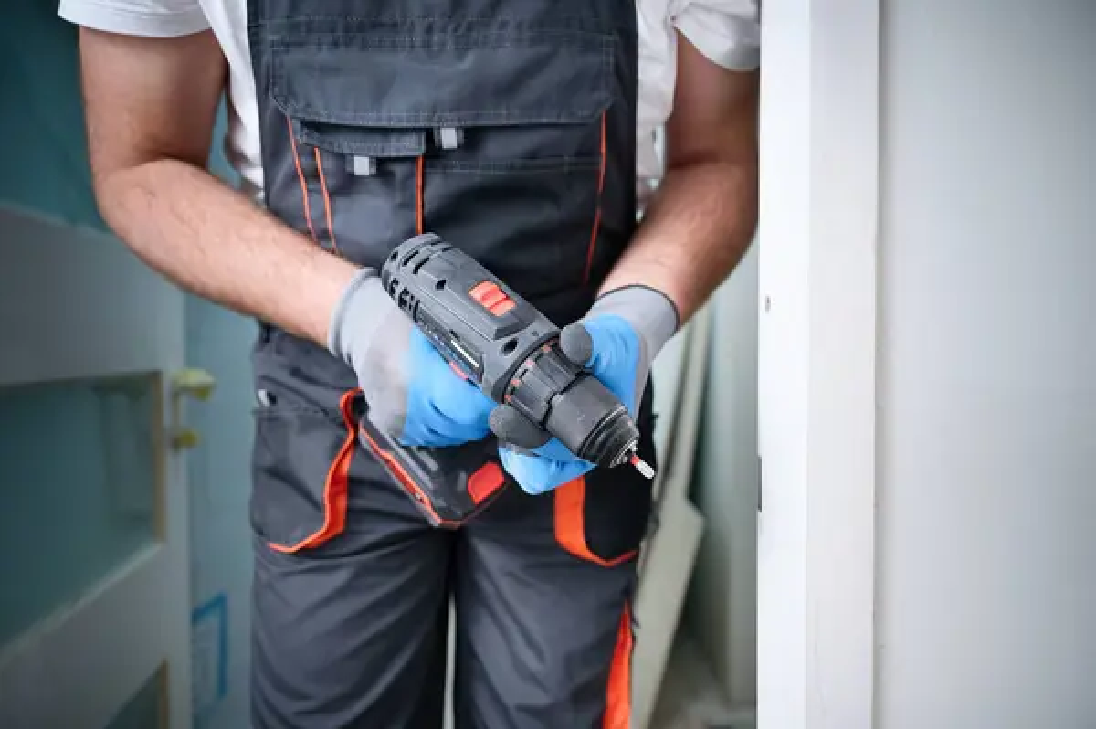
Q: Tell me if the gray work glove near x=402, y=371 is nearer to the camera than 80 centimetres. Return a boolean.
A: True
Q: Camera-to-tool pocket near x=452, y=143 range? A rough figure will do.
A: 52 centimetres
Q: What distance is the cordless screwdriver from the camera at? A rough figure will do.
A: 45 centimetres
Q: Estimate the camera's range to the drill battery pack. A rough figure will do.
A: 51 centimetres
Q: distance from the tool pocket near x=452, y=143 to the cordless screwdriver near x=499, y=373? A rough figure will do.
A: 17 centimetres
